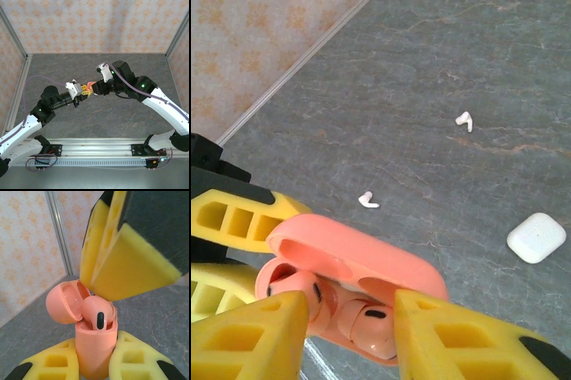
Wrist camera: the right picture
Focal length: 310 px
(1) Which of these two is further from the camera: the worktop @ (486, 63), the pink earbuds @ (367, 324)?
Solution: worktop
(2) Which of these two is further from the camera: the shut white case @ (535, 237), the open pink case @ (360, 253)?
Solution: shut white case
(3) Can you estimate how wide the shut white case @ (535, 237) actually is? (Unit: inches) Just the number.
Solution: 2.4
